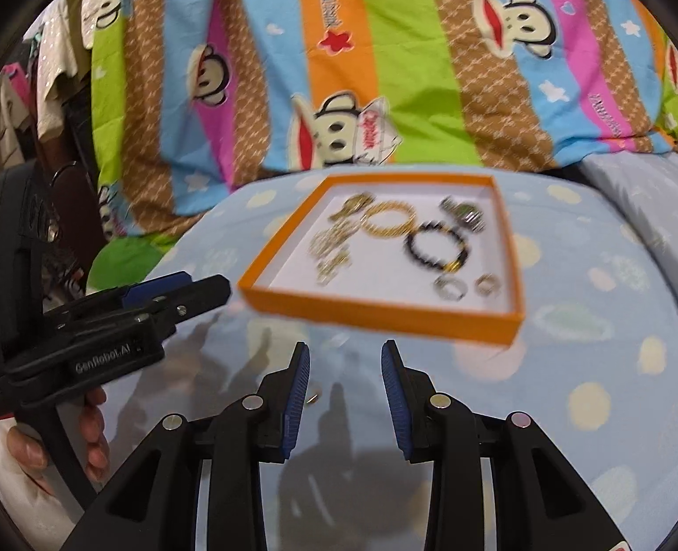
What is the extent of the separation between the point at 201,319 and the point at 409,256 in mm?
205

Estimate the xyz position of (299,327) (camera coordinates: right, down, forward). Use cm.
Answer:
(-3.0, 3.9, 20.1)

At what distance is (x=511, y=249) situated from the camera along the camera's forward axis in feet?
0.576

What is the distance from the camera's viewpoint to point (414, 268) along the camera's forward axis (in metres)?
0.226

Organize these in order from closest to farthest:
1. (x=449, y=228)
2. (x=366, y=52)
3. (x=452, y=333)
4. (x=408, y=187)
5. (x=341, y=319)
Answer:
(x=452, y=333)
(x=341, y=319)
(x=449, y=228)
(x=408, y=187)
(x=366, y=52)

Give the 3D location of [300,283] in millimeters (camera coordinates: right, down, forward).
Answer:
(-35, 7, 245)

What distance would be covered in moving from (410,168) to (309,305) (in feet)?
0.971

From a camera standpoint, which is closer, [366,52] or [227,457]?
[227,457]

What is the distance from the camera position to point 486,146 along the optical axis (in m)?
0.383

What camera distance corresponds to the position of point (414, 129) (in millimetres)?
431

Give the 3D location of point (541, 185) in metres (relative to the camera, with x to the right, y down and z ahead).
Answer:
(0.280, -0.128, 0.287)

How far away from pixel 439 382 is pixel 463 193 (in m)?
0.230

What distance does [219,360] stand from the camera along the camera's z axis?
201 mm

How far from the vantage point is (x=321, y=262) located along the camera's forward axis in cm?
26.0

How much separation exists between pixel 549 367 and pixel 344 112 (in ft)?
1.640

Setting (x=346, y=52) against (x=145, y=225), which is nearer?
(x=346, y=52)

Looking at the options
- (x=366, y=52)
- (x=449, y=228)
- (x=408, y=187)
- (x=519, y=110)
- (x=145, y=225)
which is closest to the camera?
(x=449, y=228)

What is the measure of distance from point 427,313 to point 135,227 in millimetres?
666

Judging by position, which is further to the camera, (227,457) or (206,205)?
(206,205)

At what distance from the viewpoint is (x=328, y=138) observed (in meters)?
0.454

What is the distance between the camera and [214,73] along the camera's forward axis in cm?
50.7

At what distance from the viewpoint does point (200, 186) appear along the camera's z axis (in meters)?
0.592

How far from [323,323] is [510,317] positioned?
127 mm
